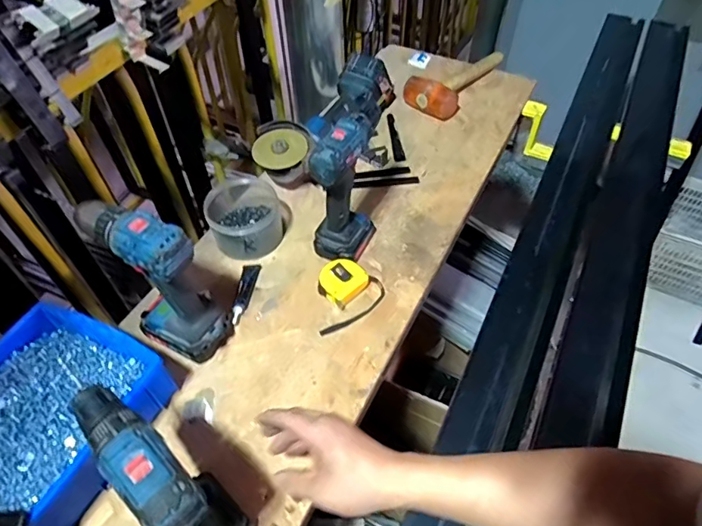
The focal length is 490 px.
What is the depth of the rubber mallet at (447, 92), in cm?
105.9
